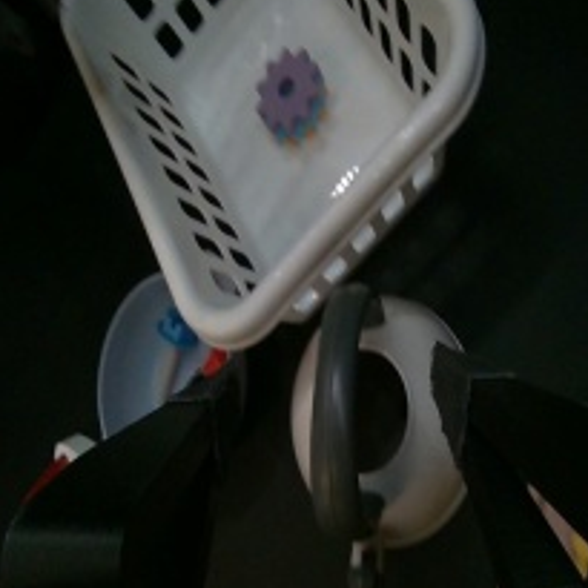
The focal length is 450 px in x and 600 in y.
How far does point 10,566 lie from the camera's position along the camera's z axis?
0.231ft

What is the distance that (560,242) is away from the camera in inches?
11.92

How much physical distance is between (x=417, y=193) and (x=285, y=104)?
0.460 feet

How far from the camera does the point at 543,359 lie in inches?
11.46

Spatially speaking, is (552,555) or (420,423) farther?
(420,423)

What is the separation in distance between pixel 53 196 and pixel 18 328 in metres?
0.121

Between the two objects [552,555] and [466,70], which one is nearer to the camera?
[552,555]

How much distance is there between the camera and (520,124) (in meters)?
0.333

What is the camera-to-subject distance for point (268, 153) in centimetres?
42.0

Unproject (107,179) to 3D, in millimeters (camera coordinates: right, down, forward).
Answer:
(-205, -94, 508)

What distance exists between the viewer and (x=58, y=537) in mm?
71

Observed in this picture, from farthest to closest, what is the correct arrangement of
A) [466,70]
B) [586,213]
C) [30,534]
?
[586,213], [466,70], [30,534]

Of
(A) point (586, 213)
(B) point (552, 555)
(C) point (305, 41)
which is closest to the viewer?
(B) point (552, 555)

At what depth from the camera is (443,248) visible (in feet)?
1.110

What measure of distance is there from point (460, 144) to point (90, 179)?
397mm

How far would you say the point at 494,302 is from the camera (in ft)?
1.027

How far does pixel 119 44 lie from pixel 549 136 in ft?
1.205

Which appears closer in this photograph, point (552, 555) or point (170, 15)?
point (552, 555)

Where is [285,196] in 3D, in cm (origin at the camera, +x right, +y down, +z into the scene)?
(-0.7, -6.4, 40.4)

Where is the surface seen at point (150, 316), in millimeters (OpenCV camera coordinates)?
(-125, 15, 398)

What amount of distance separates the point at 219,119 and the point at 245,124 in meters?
0.032

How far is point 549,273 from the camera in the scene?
0.989ft

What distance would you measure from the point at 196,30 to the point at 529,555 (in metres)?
0.462
